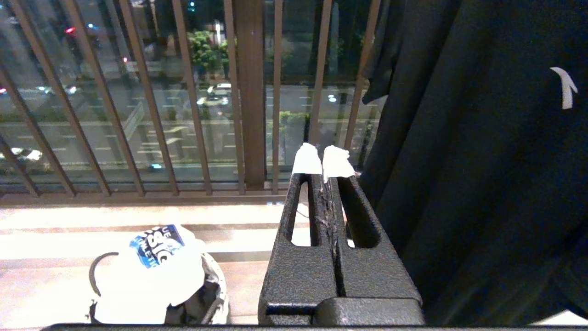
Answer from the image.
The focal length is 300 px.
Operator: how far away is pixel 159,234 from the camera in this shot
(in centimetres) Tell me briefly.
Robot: In camera coordinates, pixel 159,234 has a depth of 84.3 cm.
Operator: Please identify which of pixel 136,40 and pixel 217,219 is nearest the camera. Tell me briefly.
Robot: Of pixel 136,40 and pixel 217,219, the shallower in depth is pixel 136,40.
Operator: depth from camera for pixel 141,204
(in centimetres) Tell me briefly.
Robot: Pixel 141,204 appears at a camera distance of 119.1 cm.
